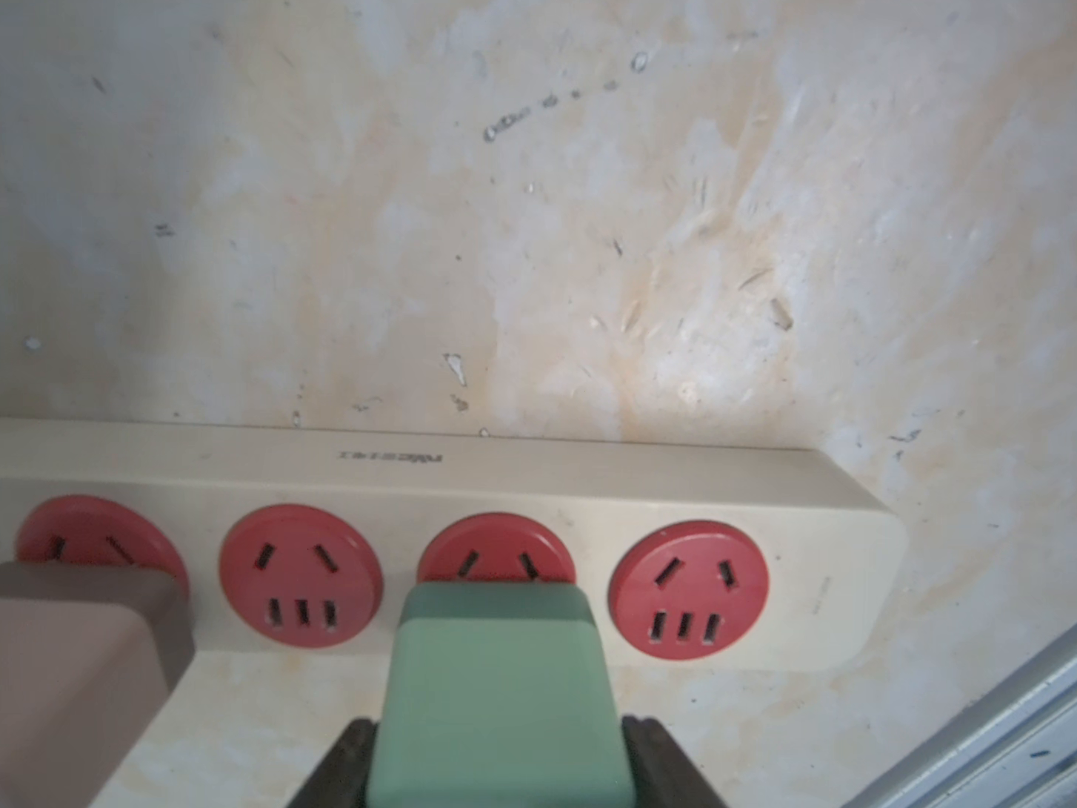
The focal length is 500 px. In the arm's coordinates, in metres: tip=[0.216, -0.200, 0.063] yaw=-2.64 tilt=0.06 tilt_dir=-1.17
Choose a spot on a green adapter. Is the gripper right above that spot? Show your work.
Green adapter: at (500, 694)
Going straight down, the gripper lands at: (489, 554)
Gap right in the image ≈ 0.001 m
Gap up in the image ≈ 0.015 m (measured in the arm's xy plane; from this camera angle, the point appears below the landing spot)
Image right, in the arm's axes = (cos(yaw), sin(yaw)) = (cos(-2.64), sin(-2.64)) = (-0.877, -0.481)
Image up, in the arm's axes = (-sin(yaw), cos(yaw)) = (0.481, -0.877)
Move = gap right × image right + gap up × image up = 0.001 × (-0.877, -0.481) + 0.015 × (0.481, -0.877) = (0.006, -0.014) m
Target = tip + move = (0.216, -0.200) + (0.006, -0.014) = (0.222, -0.214) m
Distance to move = √(0.006² + (-0.014)²) = 0.015 m
Lined up (within 0.02 m)? 0.015 < 0.02, so yes
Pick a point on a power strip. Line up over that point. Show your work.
Power strip: at (532, 472)
Going straight down, the gripper lands at: (489, 554)
Gap right in the image ≈ 0.010 m
Gap up in the image ≈ 0.035 m
Image right, in the arm's axes = (cos(yaw), sin(yaw)) = (cos(-2.64), sin(-2.64)) = (-0.877, -0.481)
Image up, in the arm's axes = (-sin(yaw), cos(yaw)) = (0.481, -0.877)
Move = gap right × image right + gap up × image up = 0.010 × (-0.877, -0.481) + 0.035 × (0.481, -0.877) = (0.008, -0.036) m
Target = tip + move = (0.216, -0.200) + (0.008, -0.036) = (0.224, -0.236) m
Distance to move = √(0.008² + (-0.036)²) = 0.037 m
Lined up before the move (within 0.02 m)? 0.037 ≥ 0.02, so no
